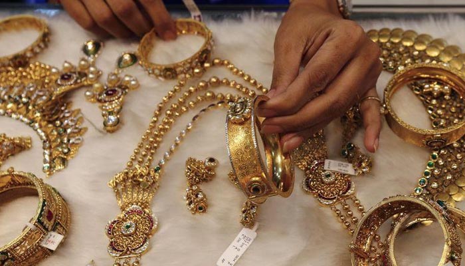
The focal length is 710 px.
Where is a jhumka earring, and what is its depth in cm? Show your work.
Pixel: (113, 92)
Opposite edges: (103, 128), (128, 52)
Size in the image = √((128 − 103)² + (128 − 52)²) = 80 px
True size ≈ 6.2 cm
Depth = focal length × true size ÷ size in the image = 710 × 6.2 ÷ 80 = 55.0 cm
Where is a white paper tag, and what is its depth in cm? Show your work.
Pixel: (339, 167)
Opposite edges: (325, 163), (355, 171)
Size in the image = √((355 − 325)² + (171 − 163)²) = 31 px
True size ≈ 2.1 cm
Depth = focal length × true size ÷ size in the image = 710 × 2.1 ÷ 31 = 48.1 cm
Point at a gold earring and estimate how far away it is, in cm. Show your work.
Pixel: (195, 179)
Opposite edges: (193, 213), (202, 161)
Size in the image = √((202 − 193)² + (213 − 161)²) = 53 px
True size ≈ 3.7 cm
Depth = focal length × true size ÷ size in the image = 710 × 3.7 ÷ 53 = 49.6 cm
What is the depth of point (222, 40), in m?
0.586
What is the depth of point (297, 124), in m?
0.454
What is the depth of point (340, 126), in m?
0.518
